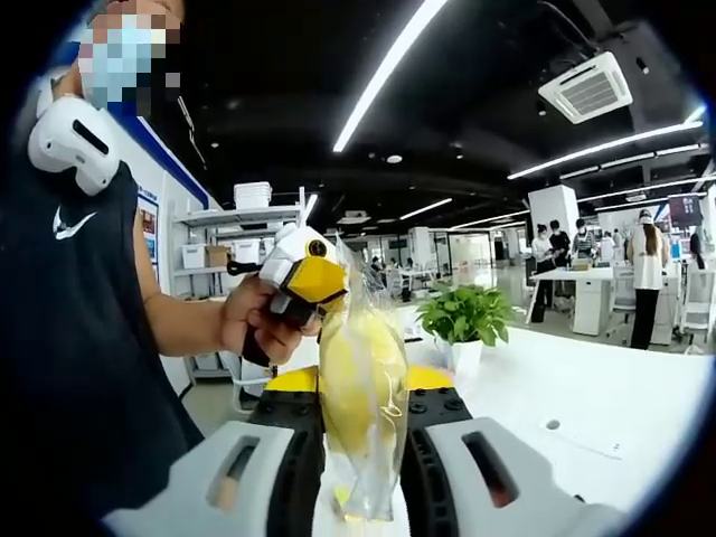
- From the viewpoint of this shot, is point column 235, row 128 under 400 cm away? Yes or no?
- yes
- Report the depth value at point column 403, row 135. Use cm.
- Somewhere near 276.4 cm.
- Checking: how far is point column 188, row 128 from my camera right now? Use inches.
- It's 69.8 in away.
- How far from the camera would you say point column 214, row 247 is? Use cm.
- The depth is 204.6 cm.
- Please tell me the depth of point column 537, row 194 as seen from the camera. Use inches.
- Depth: 166.7 in.
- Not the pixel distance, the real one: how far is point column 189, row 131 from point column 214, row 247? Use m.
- They're about 1.430 m apart.
